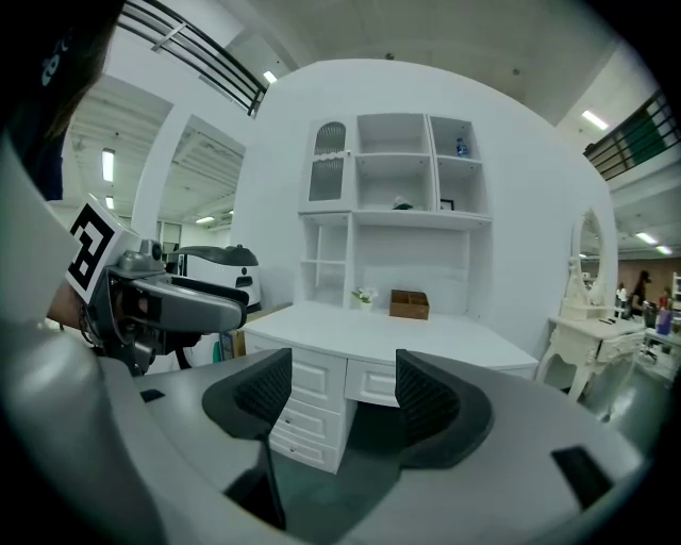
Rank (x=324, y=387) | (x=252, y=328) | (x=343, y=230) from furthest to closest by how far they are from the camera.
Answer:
(x=343, y=230)
(x=252, y=328)
(x=324, y=387)

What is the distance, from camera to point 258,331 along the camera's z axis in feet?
1.606

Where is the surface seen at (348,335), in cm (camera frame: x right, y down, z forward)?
(2.1, 22.0, 52.6)

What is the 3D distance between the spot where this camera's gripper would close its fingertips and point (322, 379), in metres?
0.427

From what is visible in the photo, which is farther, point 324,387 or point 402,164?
point 402,164

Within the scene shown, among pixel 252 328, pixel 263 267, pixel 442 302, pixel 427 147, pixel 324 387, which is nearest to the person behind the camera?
pixel 324 387

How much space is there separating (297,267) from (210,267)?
53.4 centimetres

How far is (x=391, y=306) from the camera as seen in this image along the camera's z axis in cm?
76.9

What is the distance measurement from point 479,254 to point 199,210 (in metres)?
5.655

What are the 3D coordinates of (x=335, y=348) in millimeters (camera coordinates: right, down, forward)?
(-19, 221, 435)

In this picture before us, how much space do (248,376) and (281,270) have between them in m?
1.284

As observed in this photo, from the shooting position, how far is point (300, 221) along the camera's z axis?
0.830 meters

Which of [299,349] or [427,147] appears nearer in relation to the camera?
[299,349]

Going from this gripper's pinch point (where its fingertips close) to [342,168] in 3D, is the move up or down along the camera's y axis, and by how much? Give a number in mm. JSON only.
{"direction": "up", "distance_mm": 587}

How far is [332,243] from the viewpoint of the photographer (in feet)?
3.537

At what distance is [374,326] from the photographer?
631 millimetres

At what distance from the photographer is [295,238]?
1206 mm

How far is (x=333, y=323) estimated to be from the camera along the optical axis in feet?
2.107

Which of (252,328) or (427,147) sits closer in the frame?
(252,328)

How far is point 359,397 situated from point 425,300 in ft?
1.916

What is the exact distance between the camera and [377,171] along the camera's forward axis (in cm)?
87.3

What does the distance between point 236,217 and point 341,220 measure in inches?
50.45

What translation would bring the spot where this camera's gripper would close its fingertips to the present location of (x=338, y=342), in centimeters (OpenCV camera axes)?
(-0.3, 16.8, 37.1)

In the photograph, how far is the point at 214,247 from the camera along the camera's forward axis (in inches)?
33.69

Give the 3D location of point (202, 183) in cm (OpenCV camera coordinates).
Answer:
(-269.0, -169.8, 228.5)

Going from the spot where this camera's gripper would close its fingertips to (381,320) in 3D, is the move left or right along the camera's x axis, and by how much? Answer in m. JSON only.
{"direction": "right", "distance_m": 0.185}

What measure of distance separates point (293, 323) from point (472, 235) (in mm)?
1047
